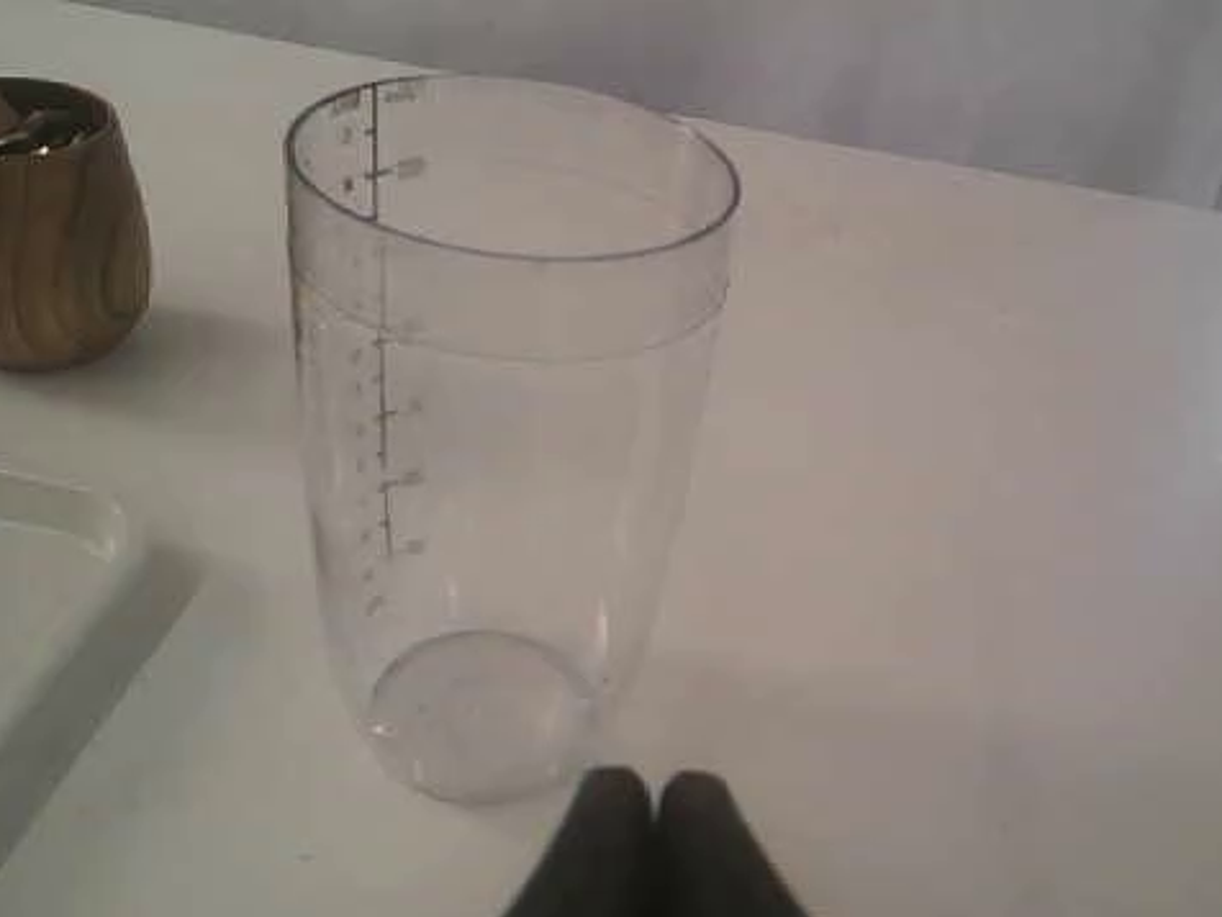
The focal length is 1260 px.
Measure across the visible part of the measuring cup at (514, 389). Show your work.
Actual span: about 16.8 cm
Edge pixels: (514, 83), (514, 800)
Span in the image = 800 - 83 = 717 px
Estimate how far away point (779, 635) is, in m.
0.382
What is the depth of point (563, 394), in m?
0.231
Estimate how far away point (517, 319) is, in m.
0.217
